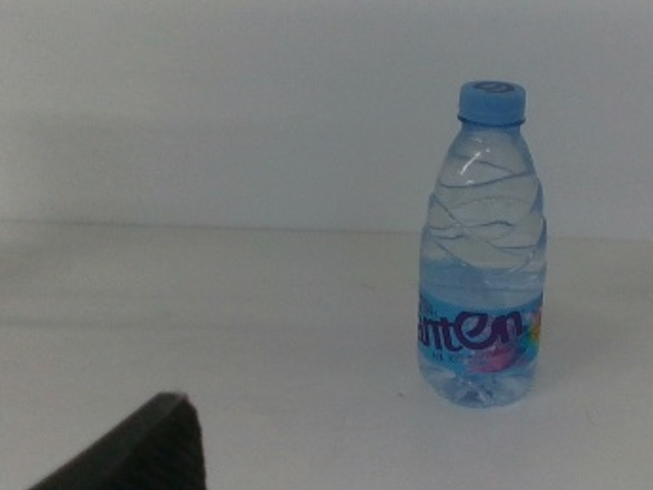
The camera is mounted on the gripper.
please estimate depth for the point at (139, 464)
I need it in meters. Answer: 0.098
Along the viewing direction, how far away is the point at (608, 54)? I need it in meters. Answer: 0.599
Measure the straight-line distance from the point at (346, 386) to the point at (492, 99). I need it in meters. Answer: 0.179
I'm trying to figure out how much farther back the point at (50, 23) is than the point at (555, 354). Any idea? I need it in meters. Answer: 0.142
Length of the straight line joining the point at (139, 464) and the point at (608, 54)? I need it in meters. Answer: 0.572
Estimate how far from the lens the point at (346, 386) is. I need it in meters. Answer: 0.479
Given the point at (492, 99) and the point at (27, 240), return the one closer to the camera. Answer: point at (492, 99)
